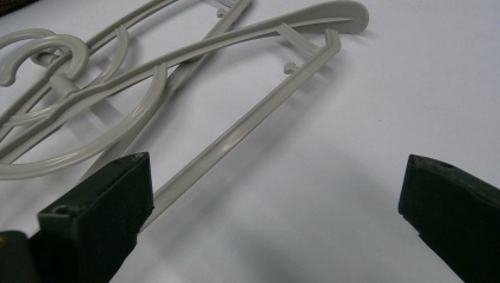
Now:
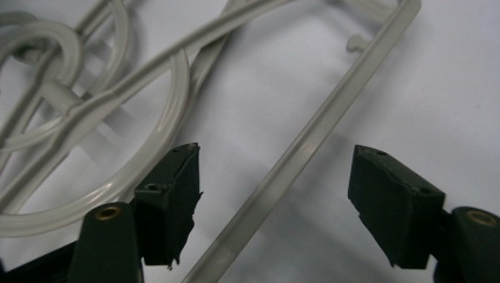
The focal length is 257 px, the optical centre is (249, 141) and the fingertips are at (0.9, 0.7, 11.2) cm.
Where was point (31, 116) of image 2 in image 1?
[35, 102]
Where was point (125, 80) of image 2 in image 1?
[116, 78]
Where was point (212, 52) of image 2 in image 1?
[189, 68]
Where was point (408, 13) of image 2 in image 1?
[330, 52]
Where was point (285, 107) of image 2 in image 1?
[238, 111]
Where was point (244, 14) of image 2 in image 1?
[217, 43]
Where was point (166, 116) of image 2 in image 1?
[141, 107]
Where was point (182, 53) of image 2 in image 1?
[163, 65]
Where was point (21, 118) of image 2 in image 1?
[28, 102]
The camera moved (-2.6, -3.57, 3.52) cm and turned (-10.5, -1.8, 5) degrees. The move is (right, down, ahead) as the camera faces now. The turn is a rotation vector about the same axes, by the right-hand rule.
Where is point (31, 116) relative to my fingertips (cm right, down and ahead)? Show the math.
Same point in image 1: (35, 102)
Lens distortion: small
Without the rotation = (35, 102) rotated by (10.5, 1.8, -5) degrees = (36, 73)
Shift in y = 73 - 116 = -43 px
Pixels from centre = 73 - 141 = -68 px
Depth = (focal length · move down - pixels from centre · move ahead) / shift = (257 · (-3.57) - (-68) · 3.52) / (-43) = (-917.49 - (-239.36)) / (-43) = -678.13 / (-43) = 15.8 cm
Right of the camera ≈ -13.6 cm
Down from the camera ≈ -1.6 cm
Offset = (right, down, depth) - fingertips = (-13.6, -1.6, 15.8) - (0.9, 0.7, 11.2) = (-14.5, -2.3, 4.6) cm
Would the fingertips close on that exact spot? no
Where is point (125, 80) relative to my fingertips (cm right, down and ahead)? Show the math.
Same point in image 1: (116, 78)
Lens distortion: small
Without the rotation = (116, 78) rotated by (10.5, 1.8, -5) degrees = (111, 39)
Shift in y = 39 - 80 = -41 px
Pixels from centre = 39 - 141 = -102 px
Depth = (focal length · move down - pixels from centre · move ahead) / shift = (257 · (-3.57) - (-102) · 3.52) / (-41) = (-917.49 - (-359.04)) / (-41) = -558.45 / (-41) = 13.6 cm
Right of the camera = (x - centre x) · depth / focal length = (125 - 249) · 13.6 / 257 = -6.6 cm
Down from the camera = (y - centre y) · depth / focal length = (80 - 141) · 13.6 / 257 = -3.2 cm
Offset = (right, down, depth) - fingertips = (-6.6, -3.2, 13.6) - (0.9, 0.7, 11.2) = (-7.5, -3.9, 2.4) cm
Would the fingertips close on that exact spot? no
